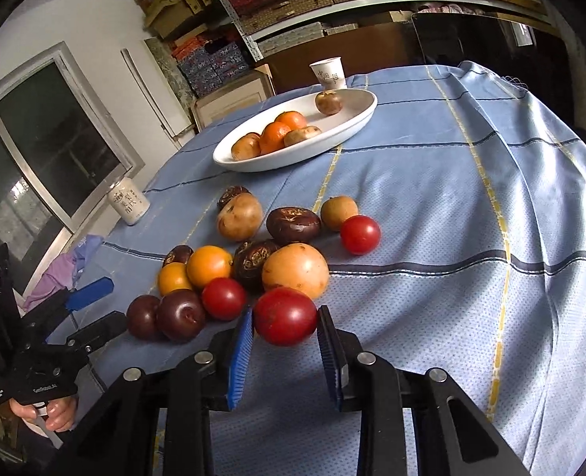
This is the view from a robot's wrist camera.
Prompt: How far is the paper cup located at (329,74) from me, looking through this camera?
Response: 17.3 inches

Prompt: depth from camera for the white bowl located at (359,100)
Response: 12.9 inches

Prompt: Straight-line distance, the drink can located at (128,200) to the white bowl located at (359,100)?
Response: 17.3 inches

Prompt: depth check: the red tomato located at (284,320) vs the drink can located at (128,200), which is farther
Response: The drink can

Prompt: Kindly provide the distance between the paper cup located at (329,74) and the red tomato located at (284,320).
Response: 20.6 inches

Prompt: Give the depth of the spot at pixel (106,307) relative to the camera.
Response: 9.9 inches

